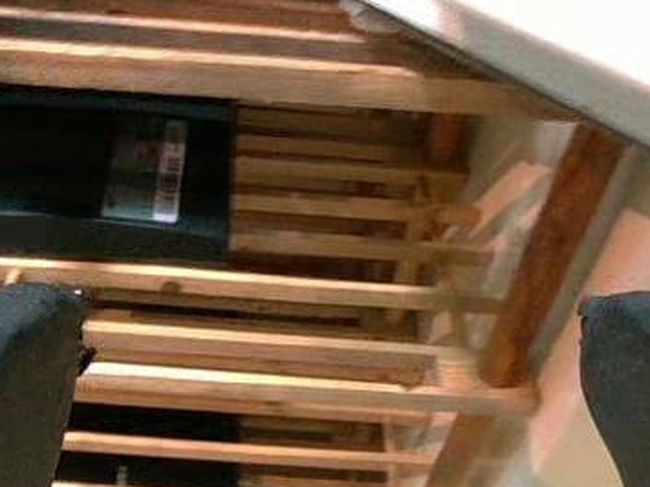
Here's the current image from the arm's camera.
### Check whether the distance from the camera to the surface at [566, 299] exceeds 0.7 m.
No

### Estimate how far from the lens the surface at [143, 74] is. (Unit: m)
About 0.283 m from the camera.

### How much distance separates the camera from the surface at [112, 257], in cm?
Maybe 43.4 cm.

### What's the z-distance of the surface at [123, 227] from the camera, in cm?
42.4 cm, roughly.

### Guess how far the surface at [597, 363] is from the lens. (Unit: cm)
The surface at [597, 363] sits about 10.1 cm away.

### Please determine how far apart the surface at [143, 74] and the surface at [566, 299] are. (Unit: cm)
It comes to 23.8 cm.

